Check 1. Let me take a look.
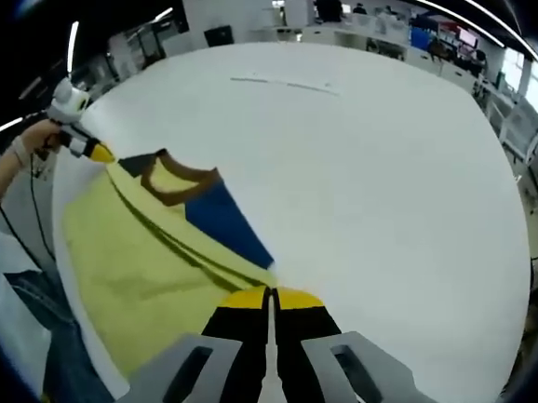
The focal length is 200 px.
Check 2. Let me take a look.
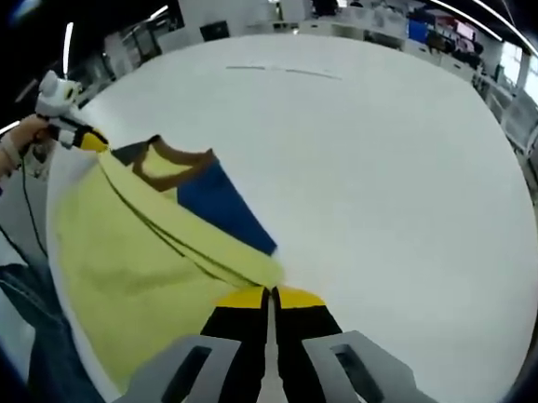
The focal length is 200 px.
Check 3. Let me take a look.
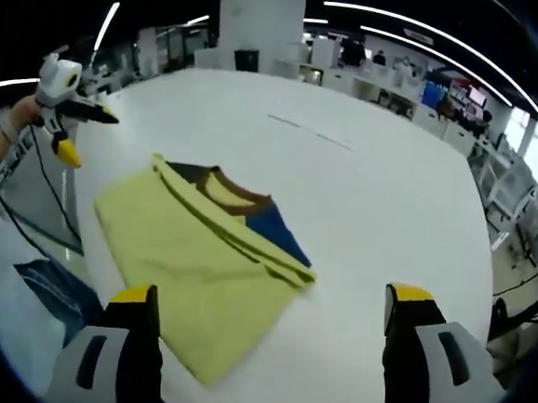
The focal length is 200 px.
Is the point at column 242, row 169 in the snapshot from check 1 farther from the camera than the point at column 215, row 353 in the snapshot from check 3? Yes.
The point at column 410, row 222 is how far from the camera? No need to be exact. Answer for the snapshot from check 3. Approx. 28 centimetres.
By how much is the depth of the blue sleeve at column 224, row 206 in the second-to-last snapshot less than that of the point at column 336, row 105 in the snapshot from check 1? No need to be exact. 13 centimetres.
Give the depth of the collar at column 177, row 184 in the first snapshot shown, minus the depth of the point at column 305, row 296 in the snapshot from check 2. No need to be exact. 13 centimetres.
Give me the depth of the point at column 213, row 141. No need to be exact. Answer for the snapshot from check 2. Approx. 22 centimetres.
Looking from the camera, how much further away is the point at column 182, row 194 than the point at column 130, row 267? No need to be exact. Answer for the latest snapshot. Approx. 9 centimetres.
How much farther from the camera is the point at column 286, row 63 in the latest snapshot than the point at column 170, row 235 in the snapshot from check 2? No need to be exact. 226 centimetres.
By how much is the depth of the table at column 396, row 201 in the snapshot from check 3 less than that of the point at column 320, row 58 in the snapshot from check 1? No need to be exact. 18 centimetres.
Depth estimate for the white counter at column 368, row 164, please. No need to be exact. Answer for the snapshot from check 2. Approx. 17 centimetres.
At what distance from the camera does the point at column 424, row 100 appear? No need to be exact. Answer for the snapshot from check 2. Approx. 24 centimetres.
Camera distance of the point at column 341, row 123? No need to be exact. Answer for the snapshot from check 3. Approx. 56 centimetres.
